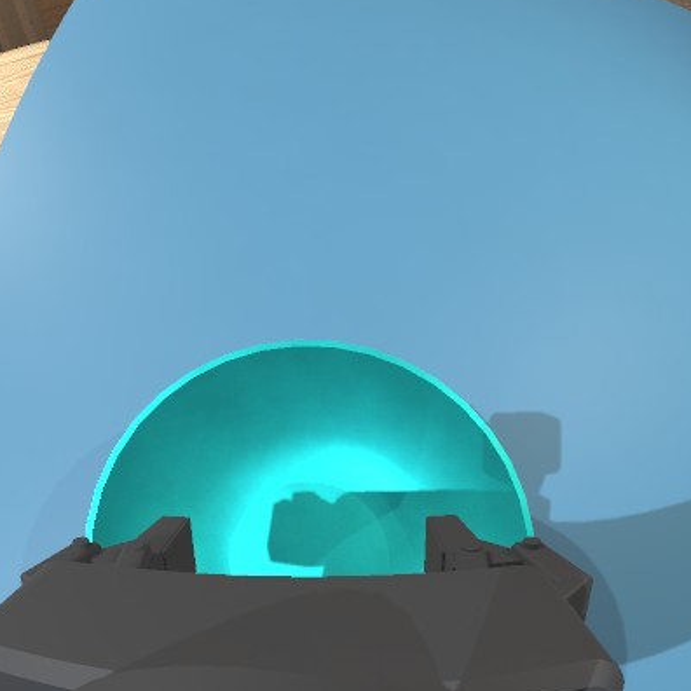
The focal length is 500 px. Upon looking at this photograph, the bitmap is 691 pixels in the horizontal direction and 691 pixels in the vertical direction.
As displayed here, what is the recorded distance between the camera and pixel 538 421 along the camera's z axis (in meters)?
0.253

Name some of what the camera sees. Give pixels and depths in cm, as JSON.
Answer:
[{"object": "bowl", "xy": [307, 465], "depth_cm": 22.8}]

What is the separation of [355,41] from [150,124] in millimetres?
197

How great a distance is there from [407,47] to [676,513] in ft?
1.382

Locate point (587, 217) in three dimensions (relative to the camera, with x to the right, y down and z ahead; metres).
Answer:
(0.174, -0.095, 0.322)

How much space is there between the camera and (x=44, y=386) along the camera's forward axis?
23.6 centimetres

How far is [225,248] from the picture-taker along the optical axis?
281 mm

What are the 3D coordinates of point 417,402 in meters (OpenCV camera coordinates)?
(0.032, 0.025, 0.215)

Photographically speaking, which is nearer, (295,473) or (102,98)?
(295,473)

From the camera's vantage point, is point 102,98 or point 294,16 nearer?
point 102,98

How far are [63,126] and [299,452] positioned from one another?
1.028 ft

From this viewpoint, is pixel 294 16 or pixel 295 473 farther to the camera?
pixel 294 16

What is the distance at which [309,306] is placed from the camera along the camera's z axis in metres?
0.269

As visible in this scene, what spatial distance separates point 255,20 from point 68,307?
32.6 cm

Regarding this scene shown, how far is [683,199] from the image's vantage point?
351 mm

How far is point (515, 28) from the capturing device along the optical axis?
437 millimetres

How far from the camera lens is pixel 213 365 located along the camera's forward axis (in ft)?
0.657

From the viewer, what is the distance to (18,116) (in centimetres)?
32.7
